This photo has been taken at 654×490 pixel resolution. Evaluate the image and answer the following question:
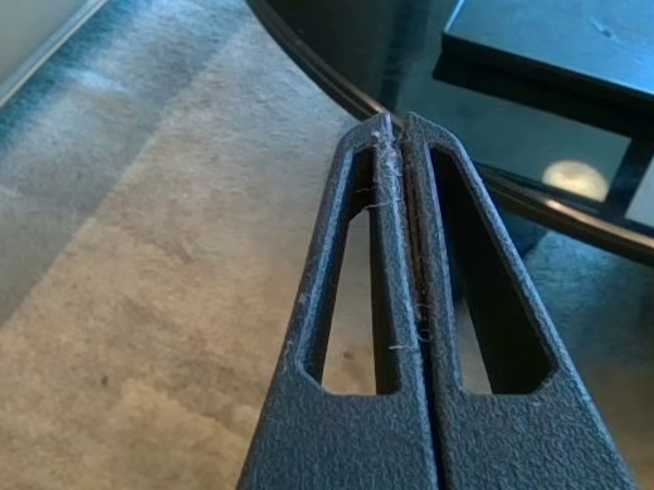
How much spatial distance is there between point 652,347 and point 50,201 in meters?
0.765

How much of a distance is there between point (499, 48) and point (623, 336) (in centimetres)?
52.7

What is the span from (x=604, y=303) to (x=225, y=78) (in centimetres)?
62.7

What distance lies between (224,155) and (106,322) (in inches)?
11.82

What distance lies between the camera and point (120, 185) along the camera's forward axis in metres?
1.095

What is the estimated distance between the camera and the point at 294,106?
47.34 inches

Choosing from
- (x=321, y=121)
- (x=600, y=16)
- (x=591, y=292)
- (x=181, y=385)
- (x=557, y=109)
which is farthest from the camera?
(x=321, y=121)

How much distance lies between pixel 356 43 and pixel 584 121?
0.170 meters

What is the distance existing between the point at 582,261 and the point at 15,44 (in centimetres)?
75.1

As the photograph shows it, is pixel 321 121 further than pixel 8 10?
Yes

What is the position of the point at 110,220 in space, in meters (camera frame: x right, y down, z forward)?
(-0.278, -0.031, 1.056)

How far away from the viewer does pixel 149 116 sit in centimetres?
117.7

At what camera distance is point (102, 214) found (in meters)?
1.062

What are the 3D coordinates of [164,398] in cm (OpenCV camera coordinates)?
(-17.6, 16.5, 89.8)

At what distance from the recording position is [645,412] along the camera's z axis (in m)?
0.920

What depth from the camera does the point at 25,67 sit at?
1.030 metres

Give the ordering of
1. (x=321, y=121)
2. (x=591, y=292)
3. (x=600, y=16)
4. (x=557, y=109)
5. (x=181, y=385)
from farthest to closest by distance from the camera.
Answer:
(x=321, y=121), (x=591, y=292), (x=181, y=385), (x=600, y=16), (x=557, y=109)

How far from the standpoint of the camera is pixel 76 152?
3.702 ft

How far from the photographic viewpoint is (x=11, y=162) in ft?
3.651

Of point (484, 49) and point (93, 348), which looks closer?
point (484, 49)

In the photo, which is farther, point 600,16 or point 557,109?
point 600,16

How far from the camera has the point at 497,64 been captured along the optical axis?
58.0 cm

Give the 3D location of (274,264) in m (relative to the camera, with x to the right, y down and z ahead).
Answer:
(-0.066, 0.024, 1.024)
